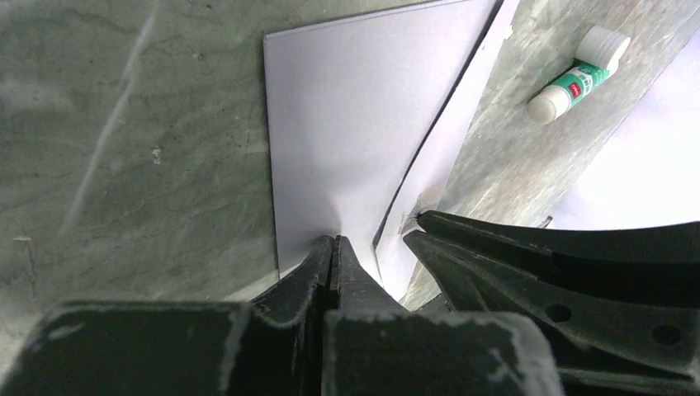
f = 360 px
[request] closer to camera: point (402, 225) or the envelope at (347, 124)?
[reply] envelope at (347, 124)
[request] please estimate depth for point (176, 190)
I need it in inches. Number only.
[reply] 3.4
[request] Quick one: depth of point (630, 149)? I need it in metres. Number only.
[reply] 0.636
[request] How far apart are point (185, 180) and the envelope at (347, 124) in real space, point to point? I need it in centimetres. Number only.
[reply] 5.2
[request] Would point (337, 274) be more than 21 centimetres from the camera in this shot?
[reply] No
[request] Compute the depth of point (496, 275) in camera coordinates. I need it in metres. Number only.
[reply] 0.160
